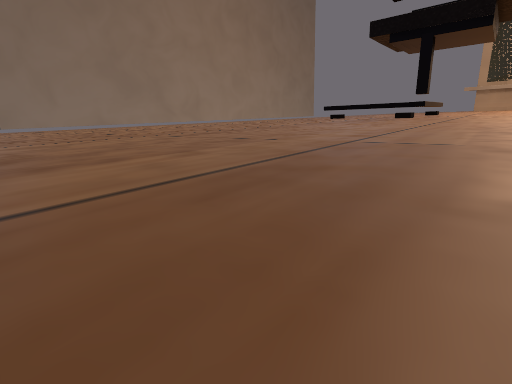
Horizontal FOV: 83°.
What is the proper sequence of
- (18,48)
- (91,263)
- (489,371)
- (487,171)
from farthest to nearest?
(18,48) > (487,171) > (91,263) > (489,371)

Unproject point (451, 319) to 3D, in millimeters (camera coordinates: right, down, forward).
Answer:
(35, 23, 52)

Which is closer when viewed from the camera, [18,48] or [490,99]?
[18,48]

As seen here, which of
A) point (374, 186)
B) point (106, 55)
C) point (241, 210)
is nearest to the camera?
point (241, 210)

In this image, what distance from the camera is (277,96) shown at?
16.448 ft

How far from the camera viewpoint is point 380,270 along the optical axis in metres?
0.069

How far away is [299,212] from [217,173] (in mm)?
96

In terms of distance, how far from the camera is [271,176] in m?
0.179

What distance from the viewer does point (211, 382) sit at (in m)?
0.041

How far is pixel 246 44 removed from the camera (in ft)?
13.983

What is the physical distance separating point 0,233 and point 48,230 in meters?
0.016

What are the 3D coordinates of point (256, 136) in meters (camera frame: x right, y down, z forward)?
(0.001, -0.104, 0.539)

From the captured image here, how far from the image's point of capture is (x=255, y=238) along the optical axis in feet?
0.292

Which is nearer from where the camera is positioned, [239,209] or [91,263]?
[91,263]

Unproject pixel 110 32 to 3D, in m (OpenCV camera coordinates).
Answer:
(-1.425, -1.562, 2.817)

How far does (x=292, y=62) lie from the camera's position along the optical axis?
17.113ft

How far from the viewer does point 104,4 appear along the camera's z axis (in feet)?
8.997

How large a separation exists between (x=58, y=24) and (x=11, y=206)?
3198mm

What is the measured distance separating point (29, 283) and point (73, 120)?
124.42 inches

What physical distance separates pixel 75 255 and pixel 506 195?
6.53 inches

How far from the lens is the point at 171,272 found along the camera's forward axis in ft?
0.233

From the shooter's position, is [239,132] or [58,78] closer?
[239,132]

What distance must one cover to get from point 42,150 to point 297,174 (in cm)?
39.6
